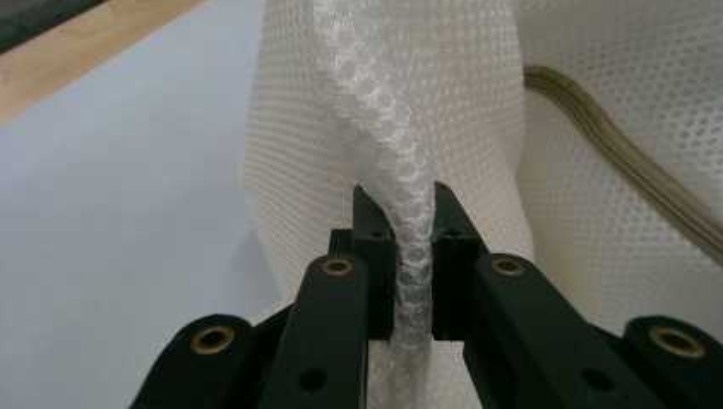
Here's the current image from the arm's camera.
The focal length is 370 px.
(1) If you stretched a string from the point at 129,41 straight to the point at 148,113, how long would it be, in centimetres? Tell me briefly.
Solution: 11.5 centimetres
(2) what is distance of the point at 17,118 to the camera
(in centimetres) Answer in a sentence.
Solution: I'd estimate 24.7 centimetres.
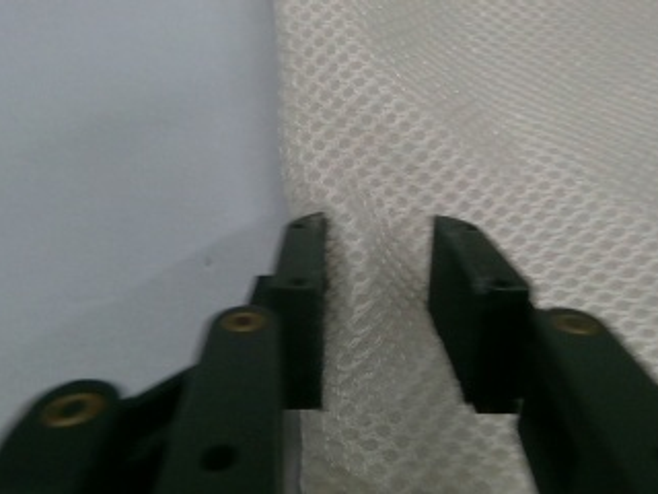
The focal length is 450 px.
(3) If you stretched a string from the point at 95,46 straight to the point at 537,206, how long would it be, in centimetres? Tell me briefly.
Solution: 16.4 centimetres
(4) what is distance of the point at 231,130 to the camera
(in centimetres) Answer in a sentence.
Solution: I'd estimate 16.0 centimetres.
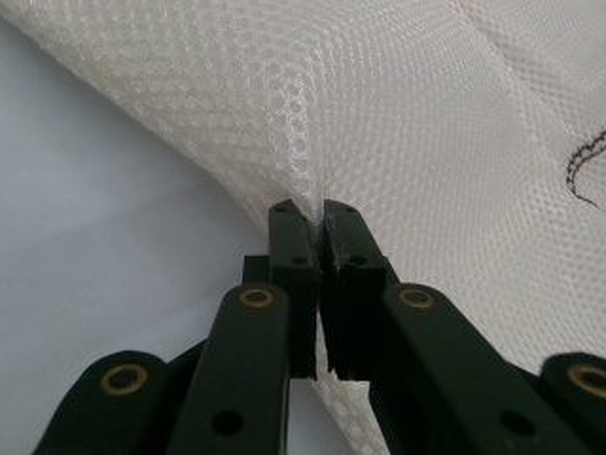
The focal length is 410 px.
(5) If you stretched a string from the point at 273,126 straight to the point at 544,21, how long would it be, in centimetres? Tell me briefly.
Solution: 23.3 centimetres
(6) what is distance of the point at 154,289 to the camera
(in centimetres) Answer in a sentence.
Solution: I'd estimate 12.7 centimetres.
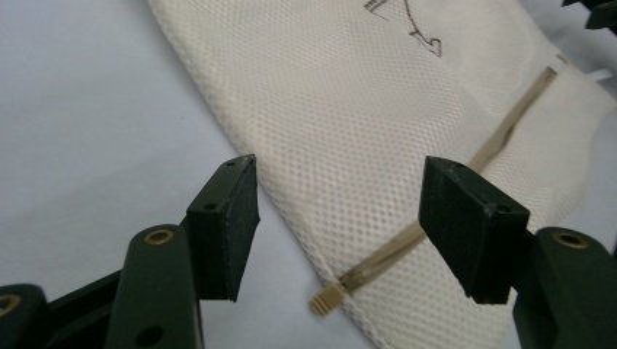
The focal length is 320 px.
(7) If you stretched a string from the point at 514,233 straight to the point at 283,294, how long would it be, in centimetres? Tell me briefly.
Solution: 11.5 centimetres
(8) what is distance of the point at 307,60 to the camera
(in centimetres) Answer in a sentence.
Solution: I'd estimate 22.3 centimetres.
